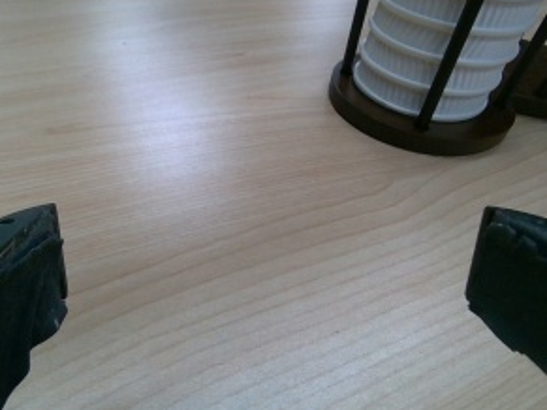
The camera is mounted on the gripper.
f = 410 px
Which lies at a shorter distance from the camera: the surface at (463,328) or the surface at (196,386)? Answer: The surface at (196,386).
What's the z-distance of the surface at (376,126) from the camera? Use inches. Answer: Around 9 inches.
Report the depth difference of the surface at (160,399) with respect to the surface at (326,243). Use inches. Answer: Around -2 inches.
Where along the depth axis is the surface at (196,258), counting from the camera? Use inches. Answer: Around 6 inches.
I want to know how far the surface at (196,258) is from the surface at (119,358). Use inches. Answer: Around 2 inches.
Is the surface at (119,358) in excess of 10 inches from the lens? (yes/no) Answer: No.
